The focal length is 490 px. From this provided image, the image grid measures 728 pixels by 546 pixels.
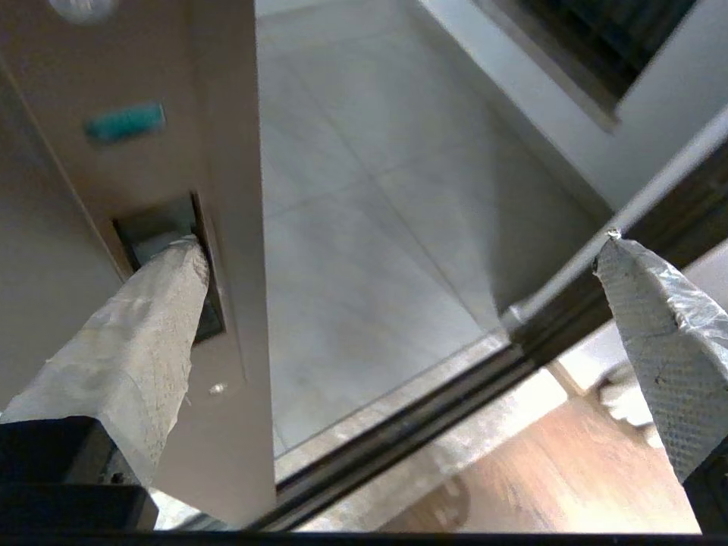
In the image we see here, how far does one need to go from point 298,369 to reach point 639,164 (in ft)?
3.52

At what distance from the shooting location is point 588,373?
114.0 cm

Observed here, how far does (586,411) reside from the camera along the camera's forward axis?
119.1cm

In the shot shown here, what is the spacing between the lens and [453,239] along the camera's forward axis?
1455 millimetres

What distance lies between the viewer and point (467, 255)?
143.7 cm

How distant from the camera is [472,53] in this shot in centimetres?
169.0

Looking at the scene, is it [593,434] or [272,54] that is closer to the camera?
[593,434]

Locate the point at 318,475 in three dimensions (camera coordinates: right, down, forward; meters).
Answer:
(-0.102, 0.447, 1.077)

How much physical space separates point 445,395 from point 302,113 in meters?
0.99

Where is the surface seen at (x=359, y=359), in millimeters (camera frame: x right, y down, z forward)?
(-14, 217, 1239)

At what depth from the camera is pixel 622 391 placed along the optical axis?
1117mm

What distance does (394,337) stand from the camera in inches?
50.46

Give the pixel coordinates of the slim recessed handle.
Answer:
[153,224]

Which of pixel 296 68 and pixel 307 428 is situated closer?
pixel 307 428

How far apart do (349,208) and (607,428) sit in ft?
2.91

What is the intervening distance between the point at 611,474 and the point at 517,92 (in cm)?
115.8

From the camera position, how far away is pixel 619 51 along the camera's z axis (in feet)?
4.55
